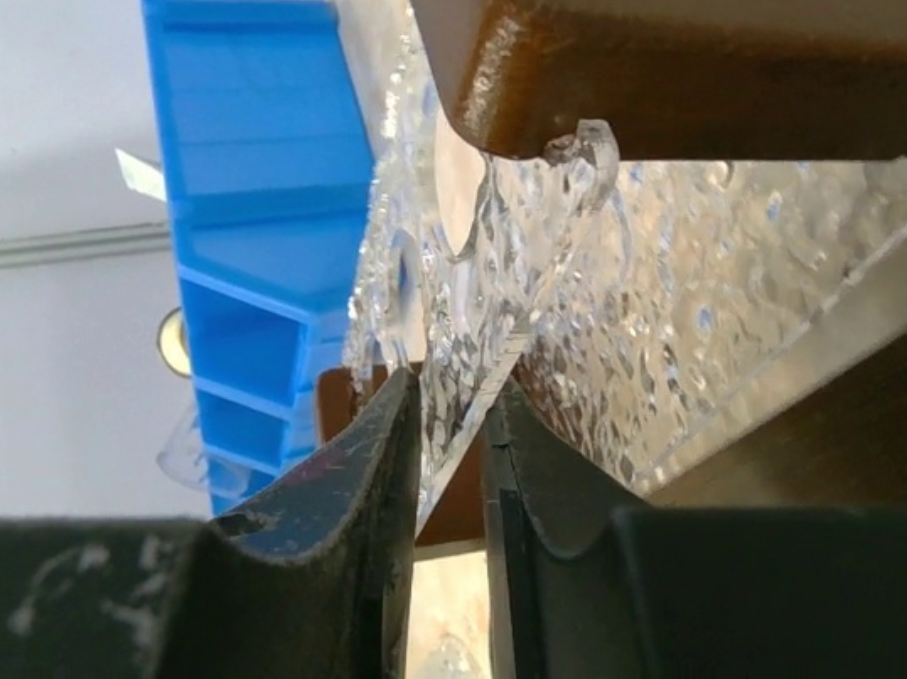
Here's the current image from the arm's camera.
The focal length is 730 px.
<question>The blue bin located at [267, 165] — how far ahead of the fingertips along the approach axis, in centimeters?</question>
<answer>21.4</answer>
<question>Give the lateral move that would center the gripper on the blue bin. Report lengths in centimeters. Positive means right.</question>
<answer>-10.5</answer>
